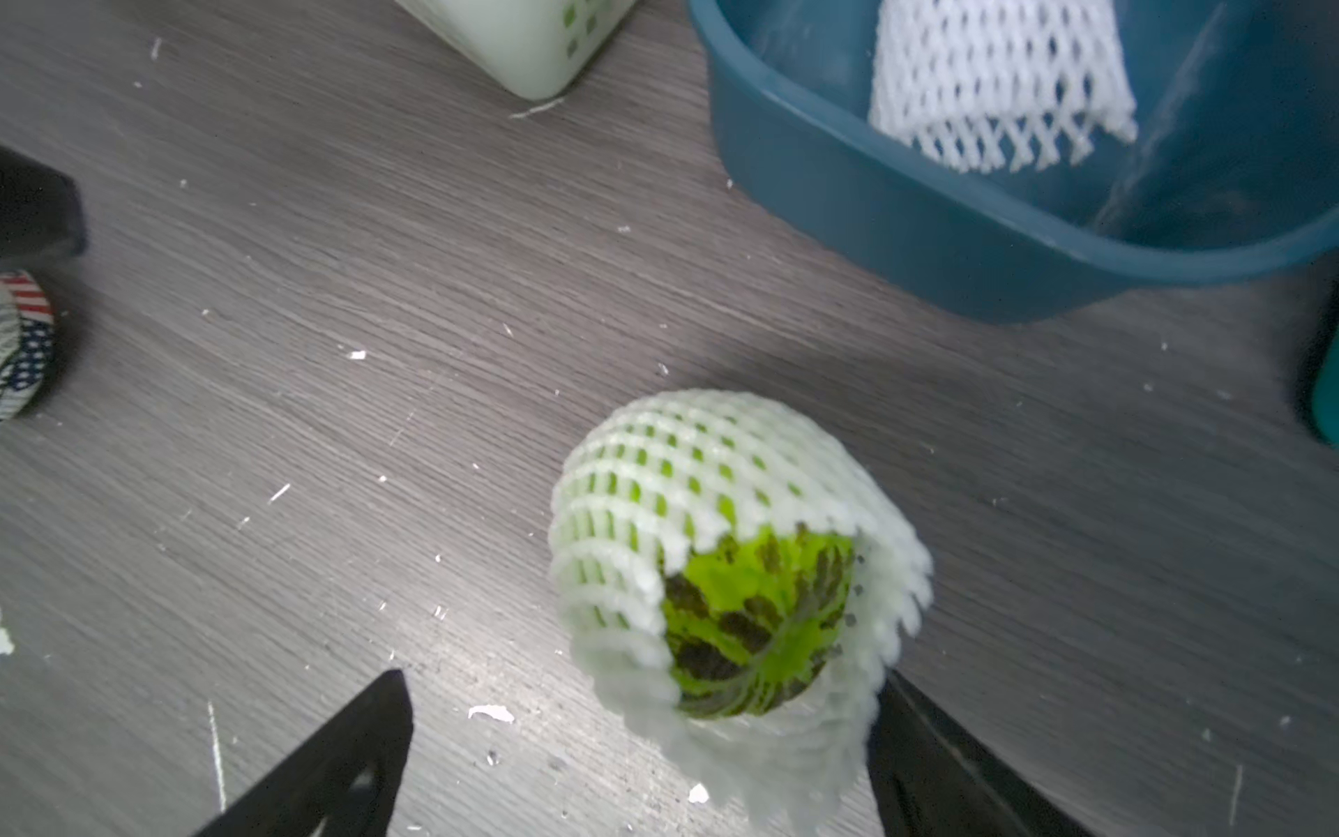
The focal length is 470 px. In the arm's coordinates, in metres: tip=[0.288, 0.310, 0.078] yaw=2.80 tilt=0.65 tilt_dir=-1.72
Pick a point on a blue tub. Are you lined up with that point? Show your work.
Blue tub: pixel (1174, 196)
Going straight down, the gripper lands at: (676, 618)
Error right in the image: about 0.151 m
Error up in the image: about 0.121 m
Image right, in the arm's axes = (cos(yaw), sin(yaw)) = (cos(2.80), sin(2.80)) = (-0.942, 0.335)
Image up, in the arm's axes = (-sin(yaw), cos(yaw)) = (-0.335, -0.942)
Move = error right * image right + error up * image up = 0.151 * (-0.942, 0.335) + 0.121 * (-0.335, -0.942) = (-0.183, -0.063) m
New position = tip + move = (0.288, 0.310) + (-0.183, -0.063) = (0.105, 0.247) m
Distance to move = sqrt((-0.183)^2 + (-0.063)^2) = 0.194 m
Lined up (within 0.02 m)? 0.194 >= 0.02, so no
